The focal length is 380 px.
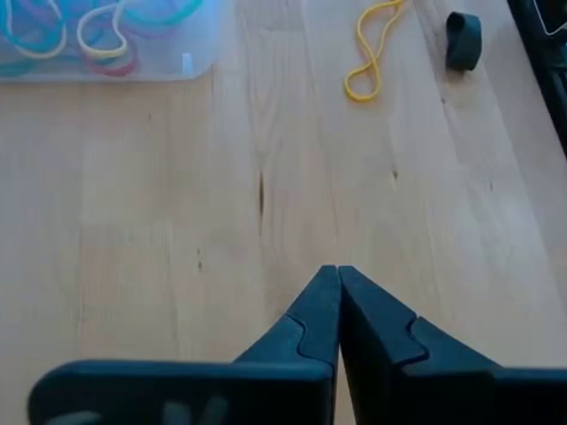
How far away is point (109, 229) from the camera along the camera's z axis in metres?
0.203

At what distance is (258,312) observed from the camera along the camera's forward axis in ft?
0.662

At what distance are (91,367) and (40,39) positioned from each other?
23.8 cm

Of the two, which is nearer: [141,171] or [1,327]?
[1,327]

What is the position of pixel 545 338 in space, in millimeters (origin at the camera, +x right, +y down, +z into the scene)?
(158, 76, 225)

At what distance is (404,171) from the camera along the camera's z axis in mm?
247

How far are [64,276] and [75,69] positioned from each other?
120 millimetres

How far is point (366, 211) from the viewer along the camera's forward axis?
233 mm

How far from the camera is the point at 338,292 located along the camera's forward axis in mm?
86

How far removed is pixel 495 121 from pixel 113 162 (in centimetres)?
26.0

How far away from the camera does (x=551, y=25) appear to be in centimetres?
29.1

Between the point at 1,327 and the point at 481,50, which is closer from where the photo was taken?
the point at 1,327

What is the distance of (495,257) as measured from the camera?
238 millimetres

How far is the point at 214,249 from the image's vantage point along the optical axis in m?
0.209

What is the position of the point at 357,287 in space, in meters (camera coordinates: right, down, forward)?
(0.017, 0.017, 0.089)

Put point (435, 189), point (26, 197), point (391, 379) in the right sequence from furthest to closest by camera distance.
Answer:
point (435, 189) > point (26, 197) > point (391, 379)

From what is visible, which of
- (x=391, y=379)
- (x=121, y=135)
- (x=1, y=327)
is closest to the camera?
(x=391, y=379)

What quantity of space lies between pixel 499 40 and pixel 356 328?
0.320 metres

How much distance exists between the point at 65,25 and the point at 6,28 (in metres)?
0.028

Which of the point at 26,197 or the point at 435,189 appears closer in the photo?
the point at 26,197

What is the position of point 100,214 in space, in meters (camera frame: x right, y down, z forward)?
(-0.097, 0.001, 0.205)

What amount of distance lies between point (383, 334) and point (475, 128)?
25.0 cm

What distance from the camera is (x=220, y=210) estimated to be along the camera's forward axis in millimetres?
217
